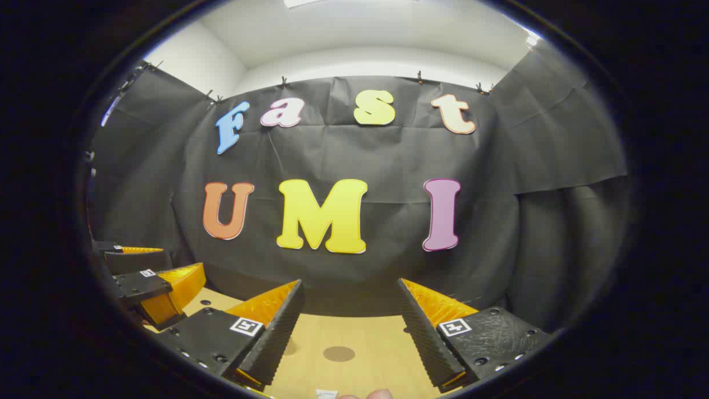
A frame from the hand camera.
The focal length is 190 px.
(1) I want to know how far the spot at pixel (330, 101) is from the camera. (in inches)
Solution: 31.6 inches
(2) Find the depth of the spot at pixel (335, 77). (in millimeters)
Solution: 845 millimeters
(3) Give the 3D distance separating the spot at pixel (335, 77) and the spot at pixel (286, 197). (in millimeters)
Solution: 825 millimeters
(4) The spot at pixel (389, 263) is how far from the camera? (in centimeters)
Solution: 61.9 centimeters
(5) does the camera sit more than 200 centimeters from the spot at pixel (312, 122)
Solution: no
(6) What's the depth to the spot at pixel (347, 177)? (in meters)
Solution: 0.710 meters
